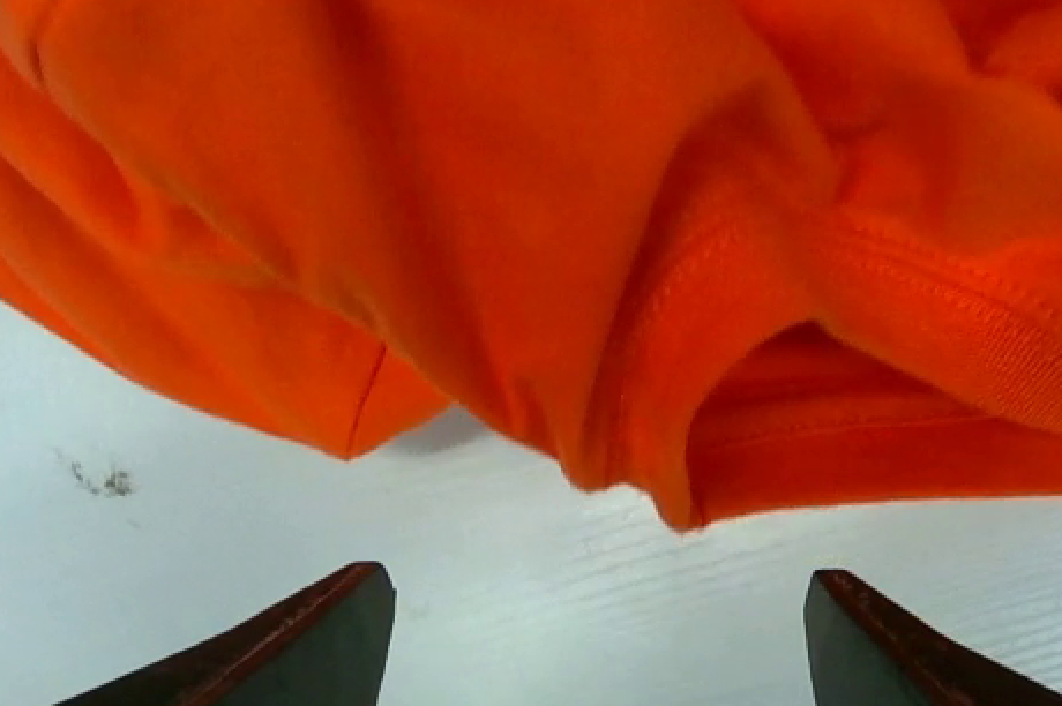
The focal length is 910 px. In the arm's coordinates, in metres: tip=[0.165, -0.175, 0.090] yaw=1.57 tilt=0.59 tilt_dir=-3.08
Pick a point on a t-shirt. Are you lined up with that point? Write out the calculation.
T-shirt: pixel (774, 218)
Spot straight below the gripper: (619, 456)
Error right in the image ≈ 0.028 m
Error up in the image ≈ 0.058 m
Image right, in the arm's axes = (cos(yaw), sin(yaw)) = (cos(1.57), sin(1.57)) = (0.001, 1.000)
Image up, in the arm's axes = (-sin(yaw), cos(yaw)) = (-1.000, 0.001)
Move = error right × image right + error up × image up = 0.028 × (0.001, 1.000) + 0.058 × (-1.000, 0.001) = (-0.058, 0.028) m
Target = tip + move = (0.165, -0.175) + (-0.058, 0.028) = (0.107, -0.147) m
Length of the move = √((-0.058)² + 0.028²) = 0.064 m
Lined up (within 0.02 m)? 0.064 ≥ 0.02, so no
